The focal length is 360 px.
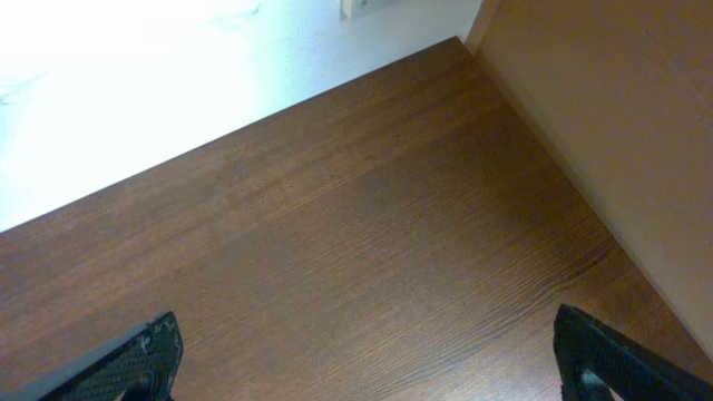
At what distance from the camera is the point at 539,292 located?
18.81 inches

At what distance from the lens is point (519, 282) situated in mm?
480

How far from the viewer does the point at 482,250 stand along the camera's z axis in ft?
1.61

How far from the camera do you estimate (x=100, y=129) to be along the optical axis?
0.39 m

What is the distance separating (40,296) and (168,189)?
19.1 centimetres

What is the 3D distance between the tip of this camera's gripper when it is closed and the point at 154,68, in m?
0.37

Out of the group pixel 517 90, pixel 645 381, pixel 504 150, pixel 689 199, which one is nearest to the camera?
pixel 645 381

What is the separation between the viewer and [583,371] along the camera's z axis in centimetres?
7.9

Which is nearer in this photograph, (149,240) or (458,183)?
(149,240)

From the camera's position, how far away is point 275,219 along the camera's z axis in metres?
0.48

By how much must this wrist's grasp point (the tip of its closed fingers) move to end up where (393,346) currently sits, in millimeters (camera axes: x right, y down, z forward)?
(50, 146, 347)

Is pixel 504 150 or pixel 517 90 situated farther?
pixel 517 90

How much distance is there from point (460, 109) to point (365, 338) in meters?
0.37

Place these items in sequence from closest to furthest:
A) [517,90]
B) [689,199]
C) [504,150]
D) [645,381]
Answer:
1. [645,381]
2. [689,199]
3. [504,150]
4. [517,90]

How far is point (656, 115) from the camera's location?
417mm

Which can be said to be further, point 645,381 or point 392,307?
point 392,307

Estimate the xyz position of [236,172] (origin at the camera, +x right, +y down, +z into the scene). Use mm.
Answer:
(-163, -38, 504)

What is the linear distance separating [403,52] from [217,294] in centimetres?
45.3

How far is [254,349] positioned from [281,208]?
0.18 metres

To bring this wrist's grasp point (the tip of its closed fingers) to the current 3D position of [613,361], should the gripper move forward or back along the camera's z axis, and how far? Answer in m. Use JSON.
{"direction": "back", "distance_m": 0.025}

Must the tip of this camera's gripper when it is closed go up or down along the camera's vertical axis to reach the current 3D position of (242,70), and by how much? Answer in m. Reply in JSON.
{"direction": "up", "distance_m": 0.187}

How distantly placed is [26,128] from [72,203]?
16.2cm

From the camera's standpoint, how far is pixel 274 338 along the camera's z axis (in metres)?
0.44

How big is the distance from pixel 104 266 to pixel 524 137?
2.015 feet

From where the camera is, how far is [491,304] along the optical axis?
0.47 m

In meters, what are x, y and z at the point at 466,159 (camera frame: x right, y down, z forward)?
(0.168, -0.058, 0.537)

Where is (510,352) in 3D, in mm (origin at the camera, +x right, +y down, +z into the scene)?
(197, 192, 449)
